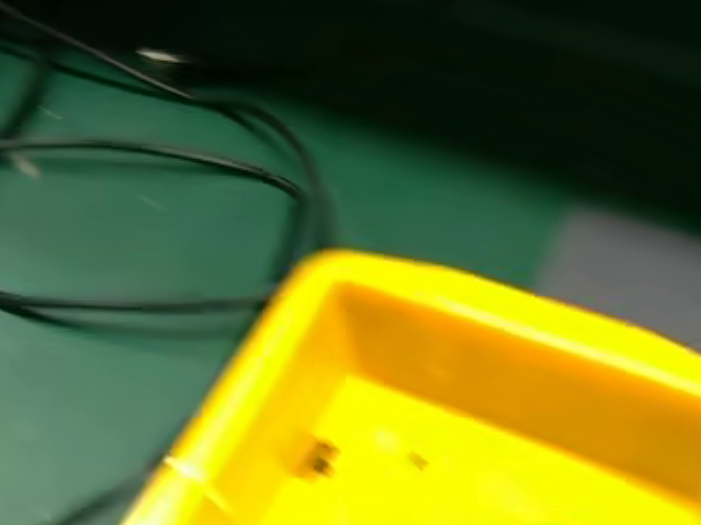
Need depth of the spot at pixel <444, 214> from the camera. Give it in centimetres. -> approximately 30.3 cm
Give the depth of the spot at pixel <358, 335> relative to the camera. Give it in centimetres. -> approximately 23.3 cm
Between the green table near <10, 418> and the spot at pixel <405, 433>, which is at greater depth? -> the green table near <10, 418>
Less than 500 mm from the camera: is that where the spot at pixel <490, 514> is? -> yes
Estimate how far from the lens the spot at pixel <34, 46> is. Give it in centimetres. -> approximately 42.3 cm
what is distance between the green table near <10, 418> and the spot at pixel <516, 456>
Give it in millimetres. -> approximately 189 mm
